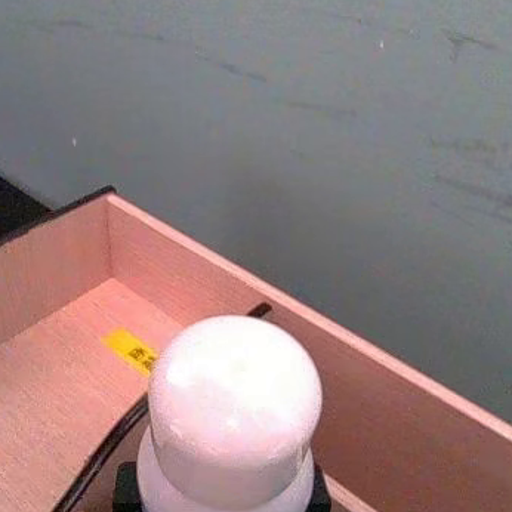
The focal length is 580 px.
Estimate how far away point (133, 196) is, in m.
0.446
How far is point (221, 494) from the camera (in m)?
0.117
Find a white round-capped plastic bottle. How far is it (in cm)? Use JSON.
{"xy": [222, 463], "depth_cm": 10.8}
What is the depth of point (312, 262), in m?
0.353
